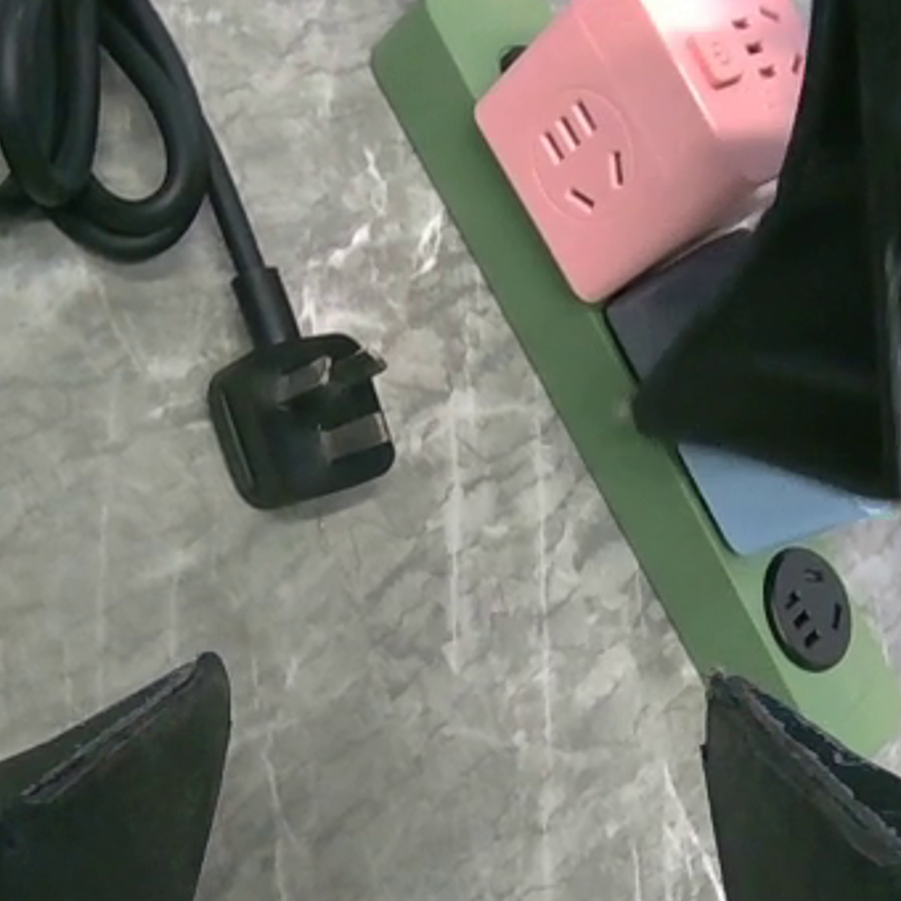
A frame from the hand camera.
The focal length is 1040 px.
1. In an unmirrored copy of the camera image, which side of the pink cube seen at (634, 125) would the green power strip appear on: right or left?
left
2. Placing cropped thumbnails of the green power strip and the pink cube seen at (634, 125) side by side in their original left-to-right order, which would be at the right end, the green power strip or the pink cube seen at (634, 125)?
the pink cube
